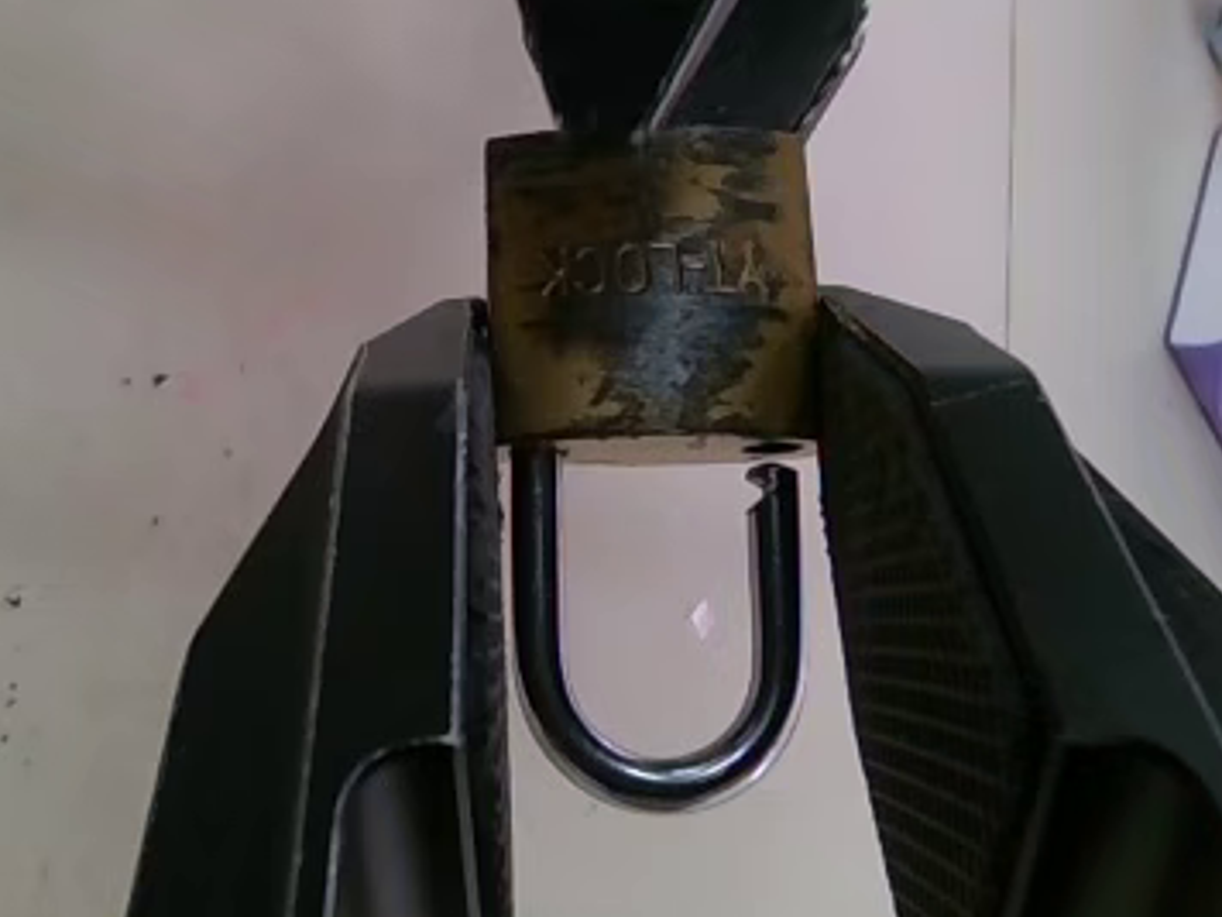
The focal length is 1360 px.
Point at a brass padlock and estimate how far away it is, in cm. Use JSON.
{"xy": [650, 259], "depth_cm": 9.4}
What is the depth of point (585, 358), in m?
0.09
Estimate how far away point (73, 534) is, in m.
0.15
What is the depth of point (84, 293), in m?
0.15
